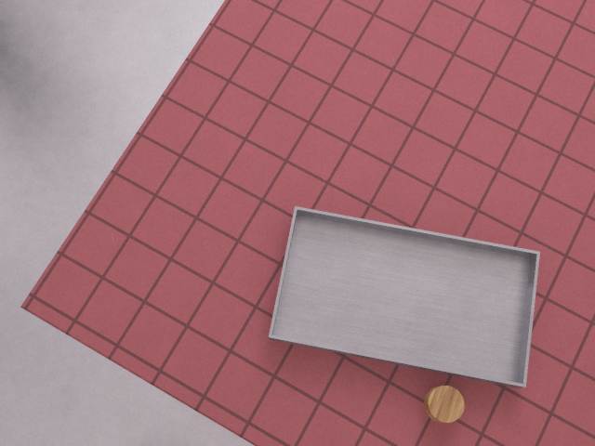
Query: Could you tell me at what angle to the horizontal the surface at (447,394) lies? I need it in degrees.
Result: 0 deg
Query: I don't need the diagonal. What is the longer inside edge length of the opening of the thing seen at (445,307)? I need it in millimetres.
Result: 238 mm
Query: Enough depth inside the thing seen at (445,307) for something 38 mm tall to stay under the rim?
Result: nope
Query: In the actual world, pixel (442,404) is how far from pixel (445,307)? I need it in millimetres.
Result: 96 mm
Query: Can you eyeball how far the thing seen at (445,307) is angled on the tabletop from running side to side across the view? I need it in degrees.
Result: 11 deg
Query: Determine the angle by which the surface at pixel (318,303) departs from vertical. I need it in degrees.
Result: 90 deg
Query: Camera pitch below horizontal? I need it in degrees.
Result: 75 deg
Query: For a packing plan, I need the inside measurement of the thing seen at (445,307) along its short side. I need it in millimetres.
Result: 126 mm
